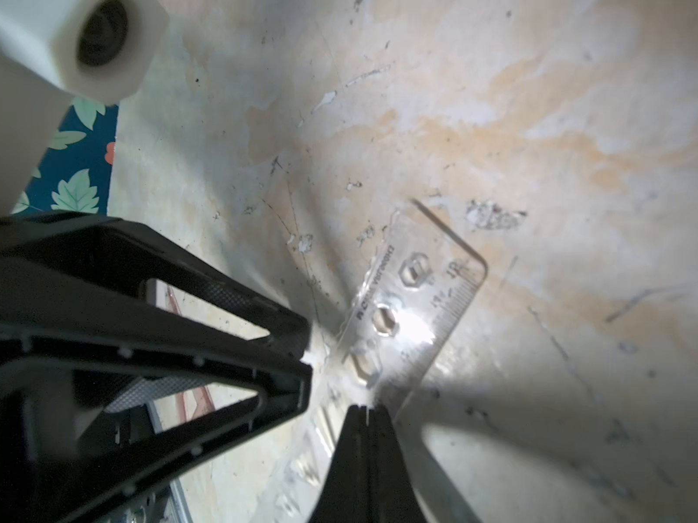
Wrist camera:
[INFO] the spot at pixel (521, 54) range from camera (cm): 6.9
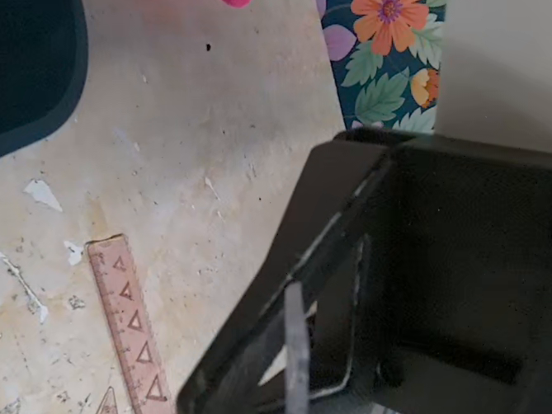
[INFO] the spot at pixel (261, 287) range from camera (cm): 10.3
